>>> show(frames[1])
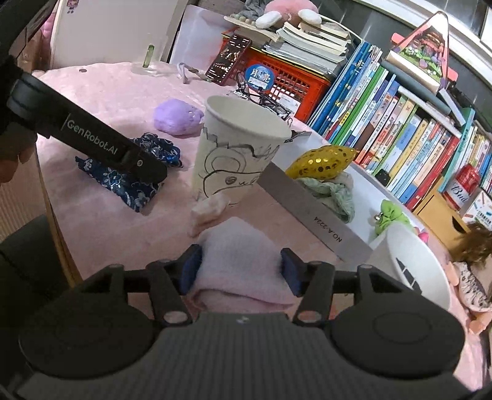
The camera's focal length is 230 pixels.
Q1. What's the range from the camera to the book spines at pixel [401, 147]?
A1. The book spines at pixel [401, 147] sit 479 mm from the camera.

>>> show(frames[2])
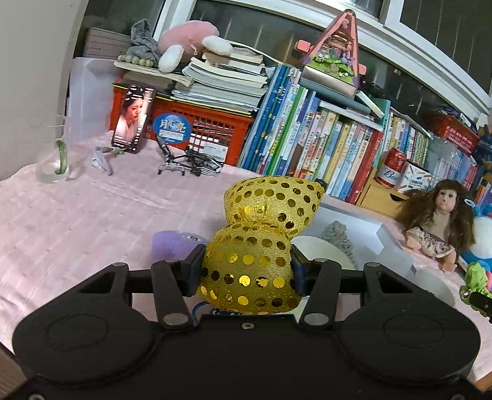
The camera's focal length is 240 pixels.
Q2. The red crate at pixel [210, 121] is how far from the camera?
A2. Along the camera's viewing axis, the red crate at pixel [210, 121] is 565 mm out.

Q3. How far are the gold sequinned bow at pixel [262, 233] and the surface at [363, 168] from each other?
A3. From the gold sequinned bow at pixel [262, 233] to the surface at [363, 168] it is 610 mm.

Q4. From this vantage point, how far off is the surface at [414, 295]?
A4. From the lens, the surface at [414, 295] is about 61 mm away.

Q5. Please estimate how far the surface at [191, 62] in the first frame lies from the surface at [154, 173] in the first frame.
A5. Between the surface at [191, 62] in the first frame and the surface at [154, 173] in the first frame, the distance is 612 mm.

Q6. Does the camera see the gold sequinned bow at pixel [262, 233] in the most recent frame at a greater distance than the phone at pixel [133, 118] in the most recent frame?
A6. No.

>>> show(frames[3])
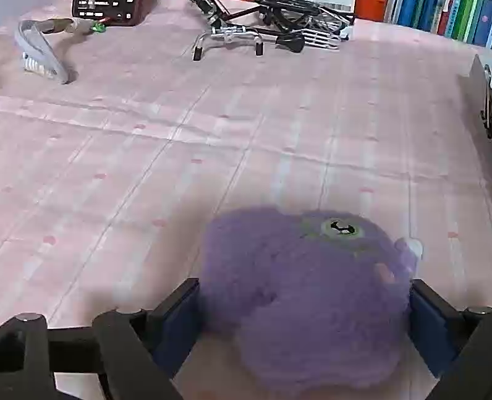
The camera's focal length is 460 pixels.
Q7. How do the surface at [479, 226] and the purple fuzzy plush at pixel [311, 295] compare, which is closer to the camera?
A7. Between the surface at [479, 226] and the purple fuzzy plush at pixel [311, 295], the lens is nearest to the purple fuzzy plush at pixel [311, 295].

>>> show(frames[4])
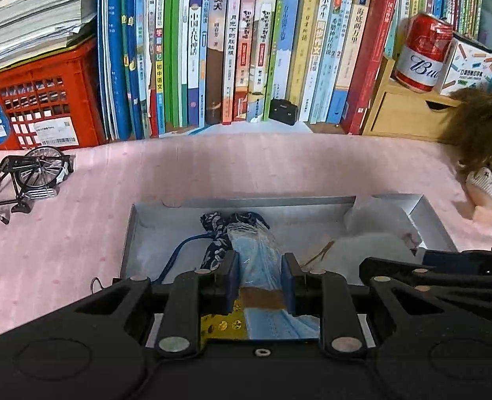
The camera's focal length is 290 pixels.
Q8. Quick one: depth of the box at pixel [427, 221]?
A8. The distance from the camera to the box at pixel [427, 221] is 275 mm.

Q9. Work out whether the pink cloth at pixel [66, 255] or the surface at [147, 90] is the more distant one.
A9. Of the pair the pink cloth at pixel [66, 255] and the surface at [147, 90], the one farther out is the surface at [147, 90].

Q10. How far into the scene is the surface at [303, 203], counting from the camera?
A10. The estimated depth of the surface at [303, 203] from the camera is 271 mm.

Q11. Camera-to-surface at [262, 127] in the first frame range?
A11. The surface at [262, 127] in the first frame has a depth from the camera of 209 mm.

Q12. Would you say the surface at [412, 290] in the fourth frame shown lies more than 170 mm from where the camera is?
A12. No.

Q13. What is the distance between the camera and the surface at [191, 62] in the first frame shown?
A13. Measured from the camera, the surface at [191, 62] in the first frame shown is 622 mm away.

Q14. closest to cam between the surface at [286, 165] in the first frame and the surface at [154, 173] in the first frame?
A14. The nearer to the camera, of the surface at [286, 165] in the first frame and the surface at [154, 173] in the first frame, is the surface at [154, 173] in the first frame.

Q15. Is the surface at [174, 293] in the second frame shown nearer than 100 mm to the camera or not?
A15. Yes.

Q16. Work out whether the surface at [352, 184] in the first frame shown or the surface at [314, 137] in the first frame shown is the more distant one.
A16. As for the surface at [352, 184] in the first frame shown and the surface at [314, 137] in the first frame shown, the farther away is the surface at [314, 137] in the first frame shown.

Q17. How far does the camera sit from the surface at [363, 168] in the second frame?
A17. Along the camera's viewing axis, the surface at [363, 168] in the second frame is 632 mm out.

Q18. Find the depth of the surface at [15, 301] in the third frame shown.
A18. The estimated depth of the surface at [15, 301] in the third frame shown from the camera is 165 mm.

